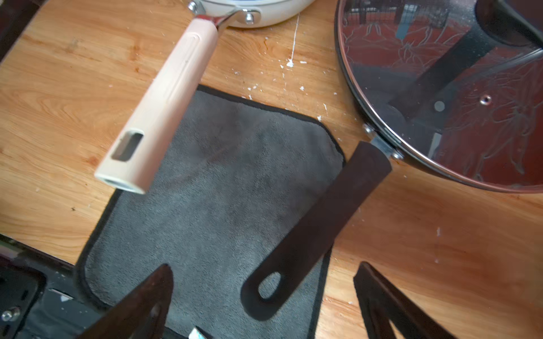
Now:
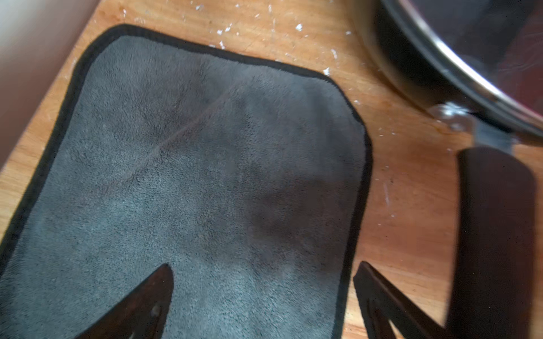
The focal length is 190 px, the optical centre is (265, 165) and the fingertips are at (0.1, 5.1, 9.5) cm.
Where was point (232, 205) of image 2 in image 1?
[250, 203]
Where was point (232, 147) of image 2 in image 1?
[253, 164]
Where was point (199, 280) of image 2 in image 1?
[224, 252]
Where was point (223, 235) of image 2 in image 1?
[243, 222]
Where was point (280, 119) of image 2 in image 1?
[286, 148]
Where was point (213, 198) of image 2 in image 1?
[238, 196]
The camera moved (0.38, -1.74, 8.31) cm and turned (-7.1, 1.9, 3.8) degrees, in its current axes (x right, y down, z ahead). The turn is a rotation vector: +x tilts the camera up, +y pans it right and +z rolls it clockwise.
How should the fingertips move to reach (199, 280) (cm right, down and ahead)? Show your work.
Same point in image 1: (224, 252)
Lens distortion: small
Without the rotation = (224, 252) rotated by (7.1, -1.9, -3.8) degrees = (224, 228)
Shift in y = 228 − 280 = -52 px
Pixels from centre = 228 − 165 = 63 px
Depth = (focal length × move down − pixels from centre × move ahead) / shift = (190 × (-1.74) − 63 × 8.31) / (-52) = (-330.6 − 523.53) / (-52) = -854.13 / (-52) = 16.4 cm
Right of the camera ≈ -5.7 cm
Down from the camera ≈ 9.3 cm
Offset = (right, down, depth) − fingertips = (-5.7, 9.3, 16.4) − (0.1, 5.1, 9.5) = (-5.8, 4.2, 6.9) cm
Would closing now pinch that exact spot? no
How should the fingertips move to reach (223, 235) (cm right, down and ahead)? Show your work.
Same point in image 1: (243, 222)
Lens distortion: small
Without the rotation = (243, 222) rotated by (7.1, -1.9, -3.8) degrees = (240, 199)
Shift in y = 199 − 235 = -36 px
Pixels from centre = 199 − 165 = 34 px
Depth = (focal length × move down − pixels from centre × move ahead) / shift = (190 × (-1.74) − 34 × 8.31) / (-36) = (-330.6 − 282.54) / (-36) = -613.14 / (-36) = 17.0 cm
Right of the camera ≈ -3.8 cm
Down from the camera ≈ 5.9 cm
Offset = (right, down, depth) − fingertips = (-3.8, 5.9, 17.0) − (0.1, 5.1, 9.5) = (-3.9, 0.8, 7.5) cm
Would closing now pinch that exact spot? no
